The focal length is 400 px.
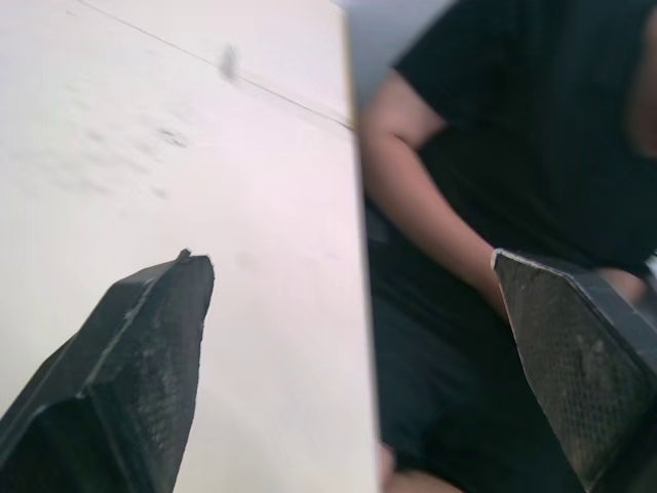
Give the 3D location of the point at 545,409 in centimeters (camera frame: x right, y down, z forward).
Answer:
(4.4, 3.3, 8.1)

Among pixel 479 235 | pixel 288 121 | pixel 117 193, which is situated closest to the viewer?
pixel 117 193

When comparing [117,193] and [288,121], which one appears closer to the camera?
[117,193]

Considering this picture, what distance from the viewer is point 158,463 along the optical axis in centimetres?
6.6

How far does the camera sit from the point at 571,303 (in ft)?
0.230

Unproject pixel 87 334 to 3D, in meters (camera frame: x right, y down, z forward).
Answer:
(-0.037, 0.013, 0.061)

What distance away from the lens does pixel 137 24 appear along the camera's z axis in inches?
13.42

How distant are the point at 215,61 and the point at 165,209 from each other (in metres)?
0.207

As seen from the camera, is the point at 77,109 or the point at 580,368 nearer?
the point at 580,368

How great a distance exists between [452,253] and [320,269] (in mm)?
326

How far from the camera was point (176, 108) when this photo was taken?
0.933 ft

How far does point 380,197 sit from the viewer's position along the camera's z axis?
1.758 ft

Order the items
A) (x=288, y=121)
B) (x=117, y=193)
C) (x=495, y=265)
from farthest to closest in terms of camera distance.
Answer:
(x=288, y=121), (x=117, y=193), (x=495, y=265)

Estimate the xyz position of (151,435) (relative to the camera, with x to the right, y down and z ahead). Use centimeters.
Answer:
(-2.8, 3.0, 6.4)

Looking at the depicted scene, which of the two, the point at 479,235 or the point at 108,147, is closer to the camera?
the point at 108,147

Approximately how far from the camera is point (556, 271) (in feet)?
0.244

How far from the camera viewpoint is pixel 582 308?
67mm

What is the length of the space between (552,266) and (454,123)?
1.684 feet

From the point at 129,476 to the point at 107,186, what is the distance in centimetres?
18.4

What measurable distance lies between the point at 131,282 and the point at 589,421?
0.082 m

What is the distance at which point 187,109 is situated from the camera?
29.0 centimetres

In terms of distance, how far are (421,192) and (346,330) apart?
1.182ft

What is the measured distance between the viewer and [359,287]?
0.246 metres
